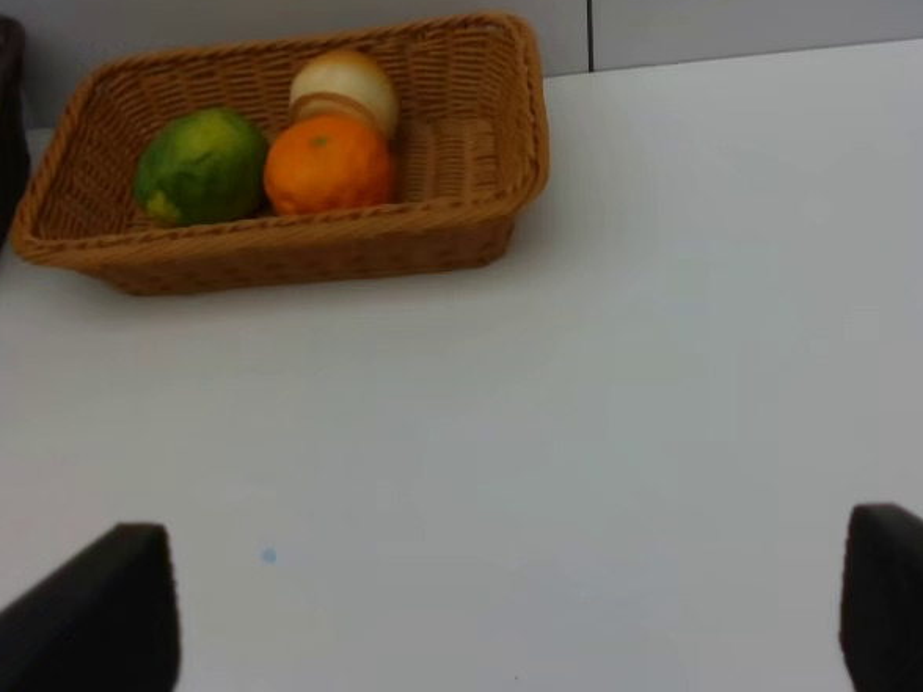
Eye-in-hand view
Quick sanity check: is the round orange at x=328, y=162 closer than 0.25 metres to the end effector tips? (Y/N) N
